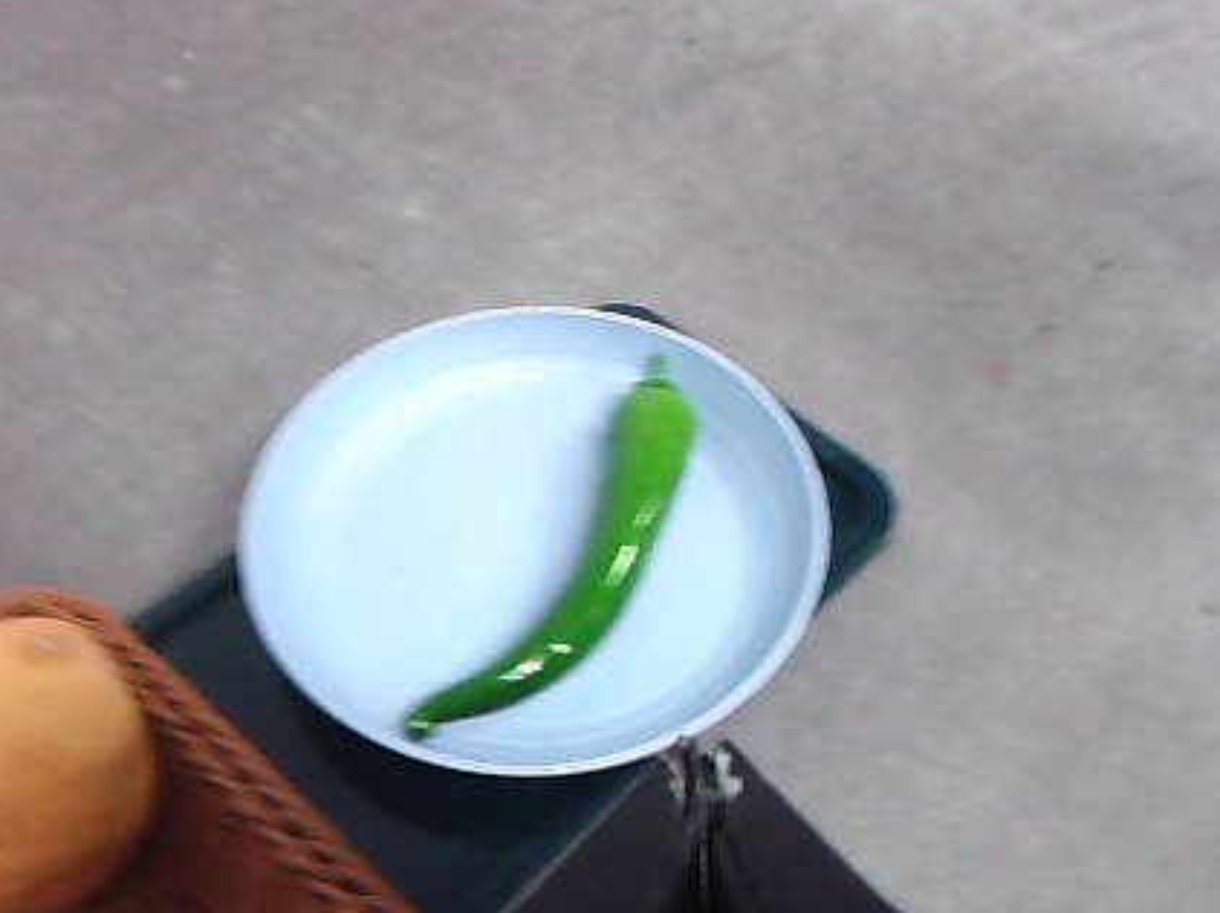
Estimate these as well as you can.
Judging by the image, how wide do you think the plate is?
=> 20.4 cm.
closest to cam between the tan potato and the pepper near (x=654, y=420)?
=> The tan potato.
Say the depth of the plate.
=> 49.5 cm.
